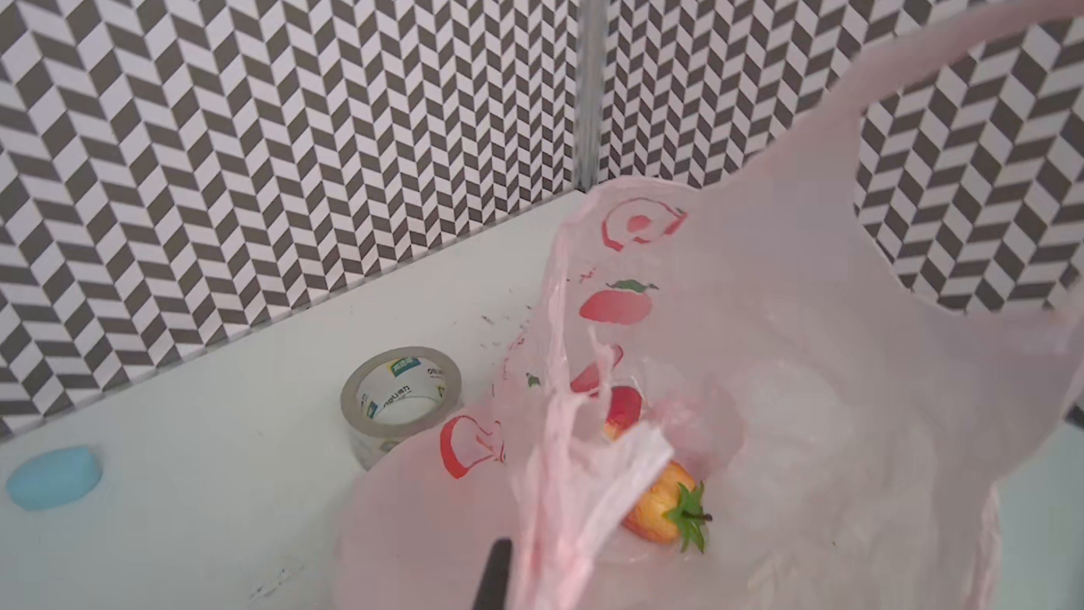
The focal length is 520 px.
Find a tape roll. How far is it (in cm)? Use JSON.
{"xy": [404, 391], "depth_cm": 49.4}
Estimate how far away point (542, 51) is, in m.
0.756
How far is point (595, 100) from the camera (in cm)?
82.6
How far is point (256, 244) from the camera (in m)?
0.593
